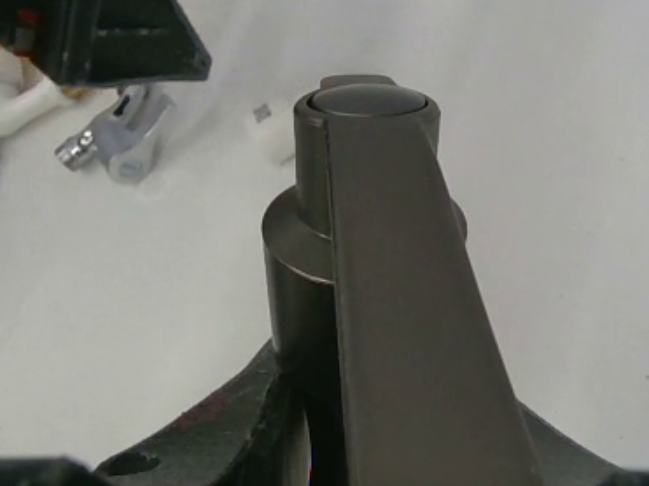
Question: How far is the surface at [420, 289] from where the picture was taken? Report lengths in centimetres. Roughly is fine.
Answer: about 6 cm

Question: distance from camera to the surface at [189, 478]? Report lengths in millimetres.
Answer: about 70 mm

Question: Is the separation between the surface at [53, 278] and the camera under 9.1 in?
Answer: no

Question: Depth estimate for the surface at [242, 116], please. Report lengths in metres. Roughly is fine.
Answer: about 0.46 m

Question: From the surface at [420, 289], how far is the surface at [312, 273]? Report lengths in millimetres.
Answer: about 18 mm

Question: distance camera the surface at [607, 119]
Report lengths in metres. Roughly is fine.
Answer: about 0.36 m

